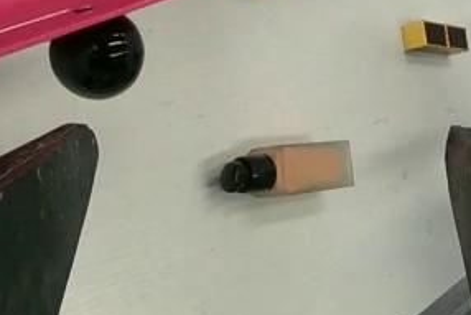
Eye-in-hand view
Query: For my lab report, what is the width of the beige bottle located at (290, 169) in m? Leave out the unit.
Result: 0.030
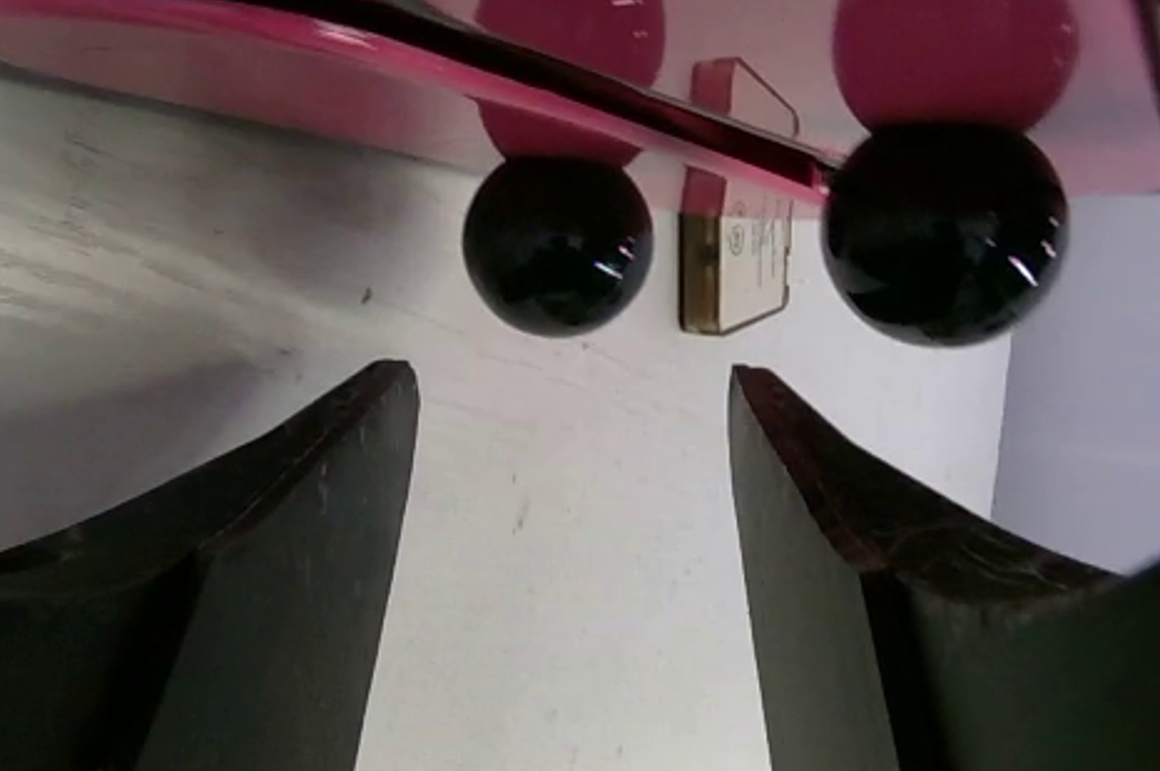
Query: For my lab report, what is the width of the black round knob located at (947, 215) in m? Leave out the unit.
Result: 0.026
